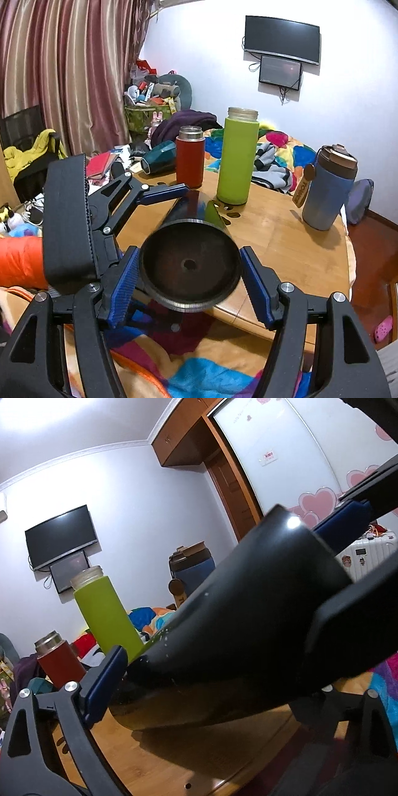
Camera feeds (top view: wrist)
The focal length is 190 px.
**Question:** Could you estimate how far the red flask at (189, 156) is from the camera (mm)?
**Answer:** 372 mm.

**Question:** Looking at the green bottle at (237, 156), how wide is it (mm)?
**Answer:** 59 mm.

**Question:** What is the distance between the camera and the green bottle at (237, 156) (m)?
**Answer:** 0.315 m.

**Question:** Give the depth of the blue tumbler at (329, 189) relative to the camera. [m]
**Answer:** 0.255 m.

